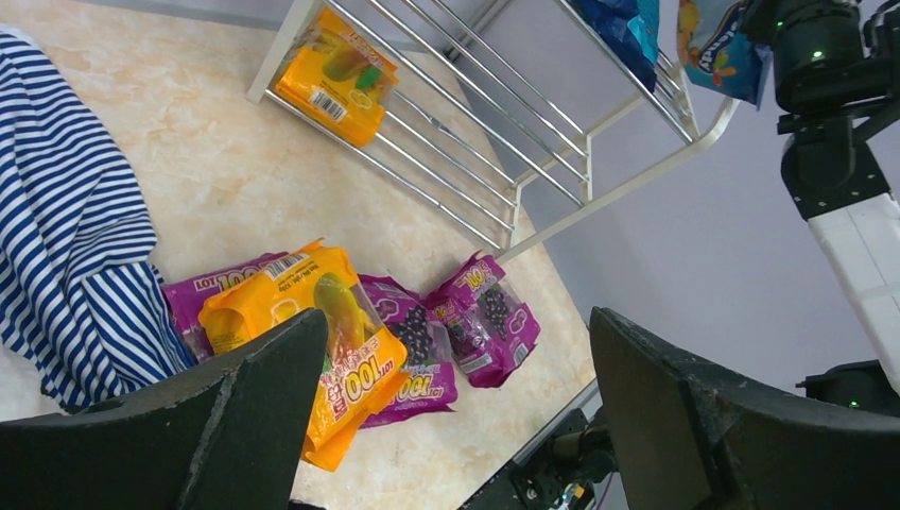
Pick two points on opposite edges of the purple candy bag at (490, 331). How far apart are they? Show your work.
True span ≈ 15.3 cm
Edges: (452, 275), (515, 369)
Apparent span = sqrt((515 - 452)^2 + (369 - 275)^2) = 113 px
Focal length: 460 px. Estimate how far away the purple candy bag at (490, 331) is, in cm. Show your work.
Depth = focal length * true span / apparent span = 460 * 15.3 / 113 = 62.3 cm
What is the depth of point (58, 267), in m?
0.375
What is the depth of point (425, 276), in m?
0.667
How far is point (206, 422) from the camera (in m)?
0.077
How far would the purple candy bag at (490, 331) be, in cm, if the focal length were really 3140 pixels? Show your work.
Depth = focal length * true span / apparent span = 3140 * 15.3 / 113 = 425.2 cm
